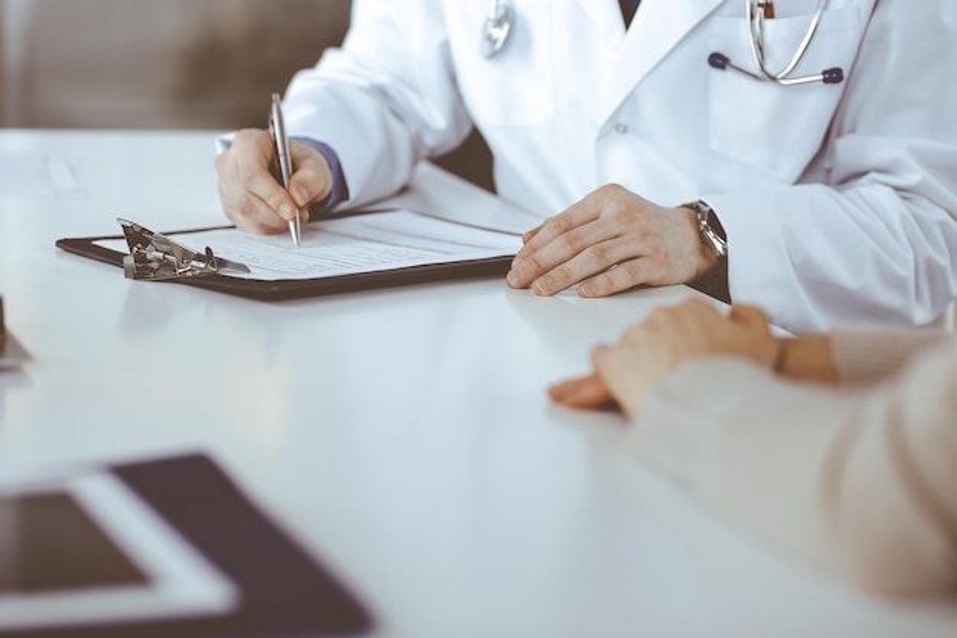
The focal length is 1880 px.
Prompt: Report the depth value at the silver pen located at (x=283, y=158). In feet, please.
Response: 5.3

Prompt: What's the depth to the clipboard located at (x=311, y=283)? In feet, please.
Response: 4.4

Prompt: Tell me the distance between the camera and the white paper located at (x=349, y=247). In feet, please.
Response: 5.0

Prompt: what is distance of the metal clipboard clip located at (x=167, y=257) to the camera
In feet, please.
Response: 4.6

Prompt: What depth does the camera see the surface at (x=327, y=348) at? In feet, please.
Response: 4.0

